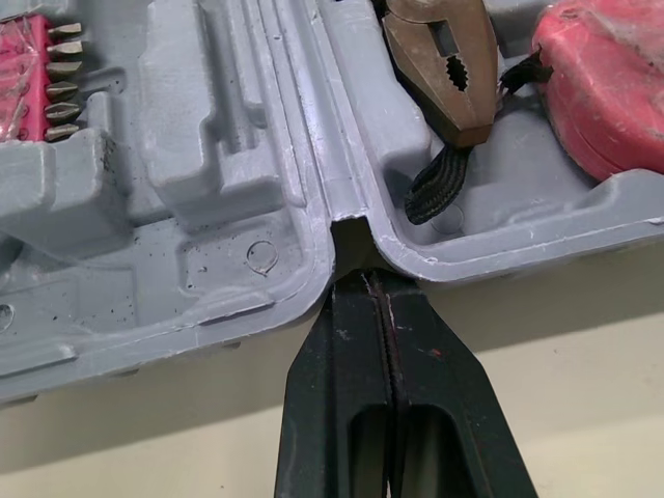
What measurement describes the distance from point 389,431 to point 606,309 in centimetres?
6.6

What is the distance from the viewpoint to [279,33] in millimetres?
113

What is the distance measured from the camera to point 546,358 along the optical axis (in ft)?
0.30

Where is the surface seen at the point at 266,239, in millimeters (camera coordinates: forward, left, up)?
(105, 17, 3)

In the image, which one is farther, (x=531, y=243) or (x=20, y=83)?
(x=20, y=83)

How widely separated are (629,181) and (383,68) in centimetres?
6.2

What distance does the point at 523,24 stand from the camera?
0.361 ft

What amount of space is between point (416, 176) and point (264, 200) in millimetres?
38

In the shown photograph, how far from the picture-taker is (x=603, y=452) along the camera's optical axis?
87 millimetres

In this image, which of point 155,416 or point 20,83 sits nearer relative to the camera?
point 155,416

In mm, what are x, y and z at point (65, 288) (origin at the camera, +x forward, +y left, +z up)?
(108, 72, -11)

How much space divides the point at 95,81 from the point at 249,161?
6.1 centimetres

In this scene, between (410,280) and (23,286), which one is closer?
(410,280)

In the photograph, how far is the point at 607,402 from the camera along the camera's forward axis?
0.09 meters

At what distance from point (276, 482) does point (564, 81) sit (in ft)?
0.34

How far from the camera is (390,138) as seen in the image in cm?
9.8

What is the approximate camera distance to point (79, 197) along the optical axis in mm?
102

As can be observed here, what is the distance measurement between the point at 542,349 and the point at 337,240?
54 mm

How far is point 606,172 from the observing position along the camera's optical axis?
92 mm

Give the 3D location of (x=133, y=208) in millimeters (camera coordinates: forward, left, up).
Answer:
(108, 53, 11)

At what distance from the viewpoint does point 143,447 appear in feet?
0.31
